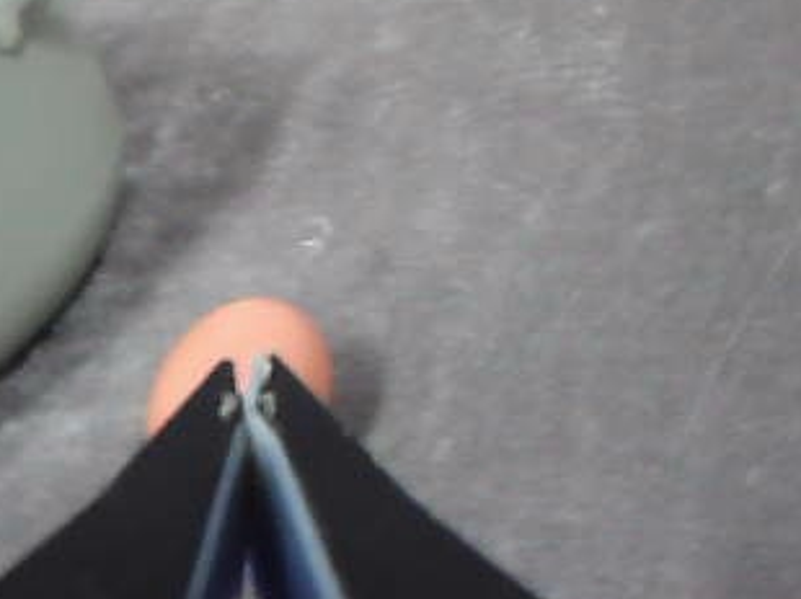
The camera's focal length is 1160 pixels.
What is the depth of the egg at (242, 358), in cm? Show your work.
Physical size ≈ 4.4 cm
Edge pixels: (157, 375), (325, 343)
Apparent size = √((325 - 157)² + (375 - 343)²) = 171 px
Distance from the camera = focal length · physical size / apparent size = 1160 · 4.4 / 171 = 29.8 cm
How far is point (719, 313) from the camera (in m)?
0.305
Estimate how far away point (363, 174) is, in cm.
41.2
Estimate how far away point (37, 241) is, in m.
0.355
